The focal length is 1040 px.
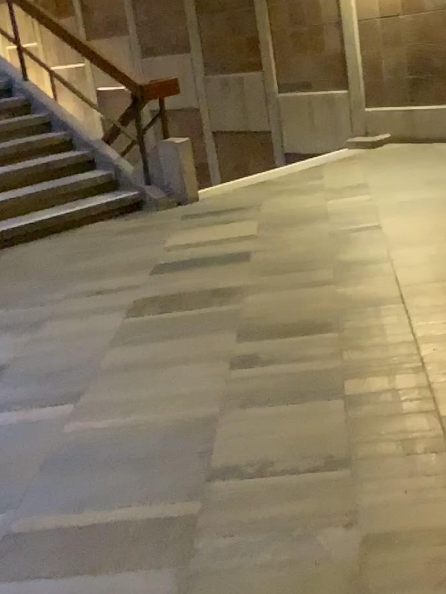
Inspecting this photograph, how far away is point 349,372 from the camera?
13.0 ft

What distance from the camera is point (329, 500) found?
3.00m

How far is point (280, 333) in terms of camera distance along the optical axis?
4530 mm

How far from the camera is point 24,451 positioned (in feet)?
12.1

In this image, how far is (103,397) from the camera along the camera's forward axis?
409cm

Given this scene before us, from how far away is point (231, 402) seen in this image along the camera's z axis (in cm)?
385
